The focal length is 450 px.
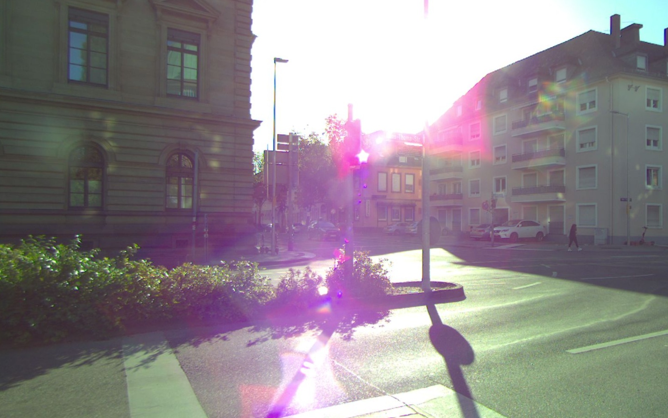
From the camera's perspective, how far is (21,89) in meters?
16.4

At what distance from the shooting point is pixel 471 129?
43.9m

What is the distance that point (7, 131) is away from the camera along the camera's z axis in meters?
16.4

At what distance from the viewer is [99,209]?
18.0 metres

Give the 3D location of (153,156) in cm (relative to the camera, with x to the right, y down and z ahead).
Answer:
(-726, -204, 1872)

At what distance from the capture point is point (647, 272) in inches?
483

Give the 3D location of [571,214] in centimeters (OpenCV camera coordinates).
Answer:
(1780, 37, 3323)

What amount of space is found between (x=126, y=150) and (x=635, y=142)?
3190cm

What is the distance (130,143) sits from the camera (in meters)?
18.3

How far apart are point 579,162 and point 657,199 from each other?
19.2 ft

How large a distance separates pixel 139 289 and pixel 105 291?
1.36 feet

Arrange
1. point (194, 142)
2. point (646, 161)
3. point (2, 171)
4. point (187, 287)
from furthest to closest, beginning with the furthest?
point (646, 161)
point (194, 142)
point (2, 171)
point (187, 287)

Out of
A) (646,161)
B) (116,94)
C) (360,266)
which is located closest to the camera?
(360,266)

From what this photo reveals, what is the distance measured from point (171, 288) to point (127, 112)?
1386 centimetres

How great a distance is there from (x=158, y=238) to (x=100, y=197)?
2643mm

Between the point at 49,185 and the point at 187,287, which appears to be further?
the point at 49,185

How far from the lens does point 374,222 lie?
184 ft

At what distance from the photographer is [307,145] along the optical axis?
2064 inches

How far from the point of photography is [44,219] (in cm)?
1687

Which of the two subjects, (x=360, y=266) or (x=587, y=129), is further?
(x=587, y=129)

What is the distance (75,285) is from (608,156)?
33.5 m

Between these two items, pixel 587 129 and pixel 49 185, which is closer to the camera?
pixel 49 185

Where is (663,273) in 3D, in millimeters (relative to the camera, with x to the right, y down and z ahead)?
(9033, 1693, 12010)
